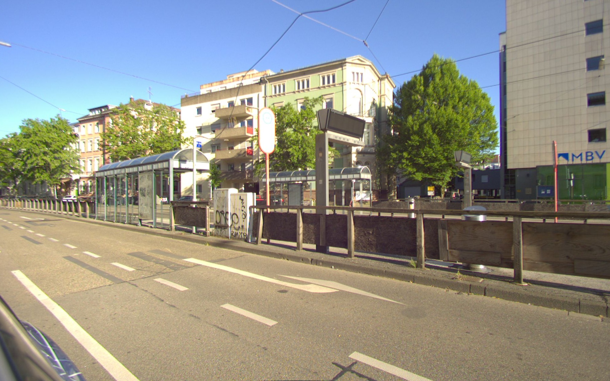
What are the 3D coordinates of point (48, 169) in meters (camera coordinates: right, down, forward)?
(-43.61, -3.44, 54.86)

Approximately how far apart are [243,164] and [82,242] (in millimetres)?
32612

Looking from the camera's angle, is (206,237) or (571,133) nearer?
(206,237)

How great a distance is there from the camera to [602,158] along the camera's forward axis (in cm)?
2593

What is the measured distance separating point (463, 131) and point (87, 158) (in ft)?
207

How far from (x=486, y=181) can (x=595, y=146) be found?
36.6 m

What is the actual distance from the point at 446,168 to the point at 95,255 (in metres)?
29.0

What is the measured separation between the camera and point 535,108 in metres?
32.3

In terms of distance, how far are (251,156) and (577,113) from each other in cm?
3466

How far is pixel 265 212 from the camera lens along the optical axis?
8279 millimetres

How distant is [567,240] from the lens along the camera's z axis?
4.28 metres

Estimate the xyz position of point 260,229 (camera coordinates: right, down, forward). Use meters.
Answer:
(-1.05, 1.02, 8.26)

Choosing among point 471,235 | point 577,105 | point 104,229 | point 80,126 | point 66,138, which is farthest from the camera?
point 80,126

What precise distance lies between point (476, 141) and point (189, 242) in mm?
27330

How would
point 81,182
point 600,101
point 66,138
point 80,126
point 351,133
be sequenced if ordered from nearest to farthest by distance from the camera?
point 351,133
point 600,101
point 66,138
point 81,182
point 80,126

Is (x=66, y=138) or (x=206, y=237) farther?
(x=66, y=138)

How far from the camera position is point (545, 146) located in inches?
1247

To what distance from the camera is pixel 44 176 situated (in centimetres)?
5455

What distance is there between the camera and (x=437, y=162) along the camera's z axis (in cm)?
2961

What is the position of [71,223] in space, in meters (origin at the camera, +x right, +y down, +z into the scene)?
(-12.28, 1.76, 17.04)

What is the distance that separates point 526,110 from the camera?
32729 mm

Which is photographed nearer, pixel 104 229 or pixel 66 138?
pixel 104 229

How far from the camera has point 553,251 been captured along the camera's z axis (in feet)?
14.3
